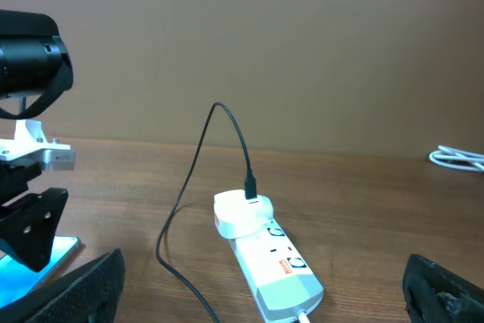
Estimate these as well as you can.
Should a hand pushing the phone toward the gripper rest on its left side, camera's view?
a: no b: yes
b
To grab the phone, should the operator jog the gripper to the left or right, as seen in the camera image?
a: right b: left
b
